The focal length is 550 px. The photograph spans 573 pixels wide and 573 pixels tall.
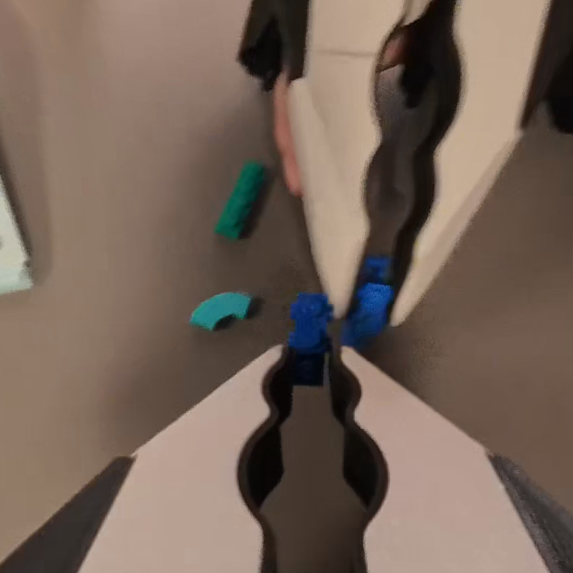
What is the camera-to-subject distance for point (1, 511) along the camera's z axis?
13.8 centimetres

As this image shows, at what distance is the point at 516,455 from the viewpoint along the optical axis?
0.618 ft

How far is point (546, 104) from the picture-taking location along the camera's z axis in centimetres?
29.6

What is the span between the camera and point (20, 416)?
0.153 metres

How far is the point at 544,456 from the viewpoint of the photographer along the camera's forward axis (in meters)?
0.192

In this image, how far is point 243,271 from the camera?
19.7 centimetres
